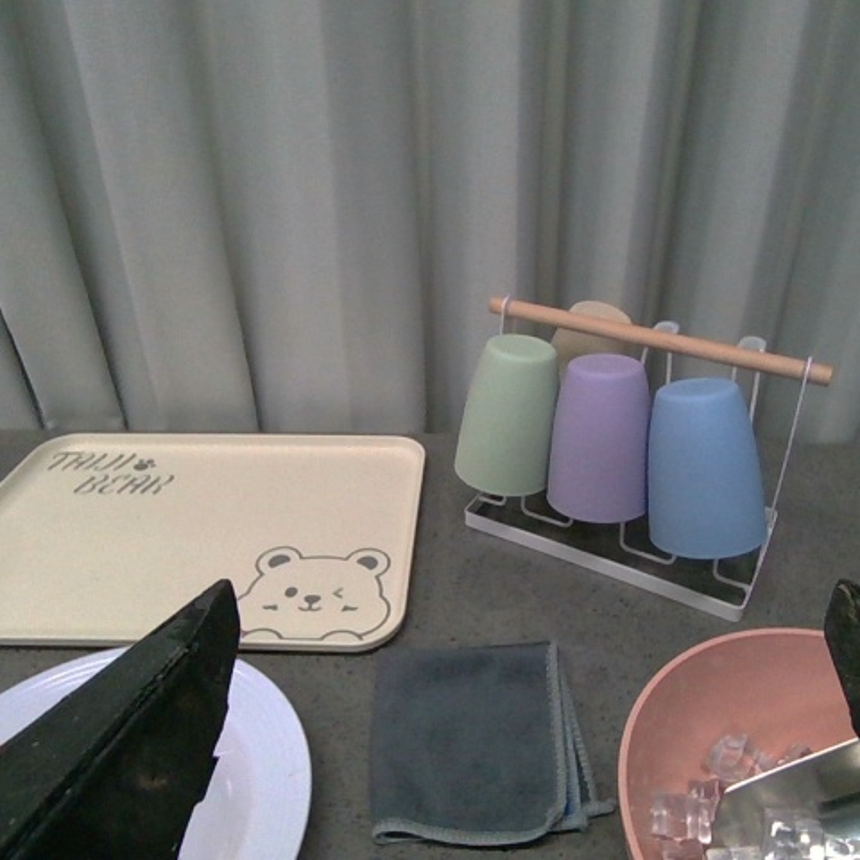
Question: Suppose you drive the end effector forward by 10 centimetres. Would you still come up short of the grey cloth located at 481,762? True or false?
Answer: true

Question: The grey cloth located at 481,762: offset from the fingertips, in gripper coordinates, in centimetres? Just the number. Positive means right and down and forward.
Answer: +0.3, +29.2, +18.2

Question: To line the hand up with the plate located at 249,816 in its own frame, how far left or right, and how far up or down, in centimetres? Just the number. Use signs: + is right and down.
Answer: -11.6, +27.8

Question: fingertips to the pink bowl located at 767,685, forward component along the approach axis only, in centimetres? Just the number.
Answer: 18.3

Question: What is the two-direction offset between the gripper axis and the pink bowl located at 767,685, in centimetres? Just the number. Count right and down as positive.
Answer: +15.3, +23.0

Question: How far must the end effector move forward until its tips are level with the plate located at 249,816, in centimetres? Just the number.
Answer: 14.1

